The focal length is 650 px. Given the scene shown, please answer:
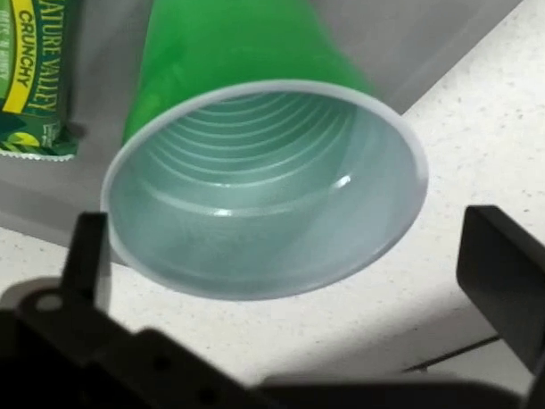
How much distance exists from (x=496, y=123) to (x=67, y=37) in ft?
0.726

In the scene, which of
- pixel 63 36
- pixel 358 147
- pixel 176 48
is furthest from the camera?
pixel 63 36

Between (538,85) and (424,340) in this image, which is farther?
(424,340)

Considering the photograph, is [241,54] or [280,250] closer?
[241,54]

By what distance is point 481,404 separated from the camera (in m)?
0.097

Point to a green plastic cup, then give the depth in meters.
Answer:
(242, 18), 0.185 meters

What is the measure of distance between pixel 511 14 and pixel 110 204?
21.1 cm

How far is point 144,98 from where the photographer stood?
176mm

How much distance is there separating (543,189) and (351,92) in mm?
270

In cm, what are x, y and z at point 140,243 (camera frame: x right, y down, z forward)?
(-4.2, 1.2, 20.5)

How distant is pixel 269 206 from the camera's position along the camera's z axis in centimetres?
24.0

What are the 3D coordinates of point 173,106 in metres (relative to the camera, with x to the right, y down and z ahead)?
(-0.024, -0.024, 0.158)

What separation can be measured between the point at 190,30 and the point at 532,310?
0.372 feet

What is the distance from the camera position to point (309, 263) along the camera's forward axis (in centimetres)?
22.8

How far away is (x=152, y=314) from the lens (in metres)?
0.440

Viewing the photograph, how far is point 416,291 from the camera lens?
0.459m

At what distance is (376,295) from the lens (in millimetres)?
455

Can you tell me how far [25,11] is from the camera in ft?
0.756
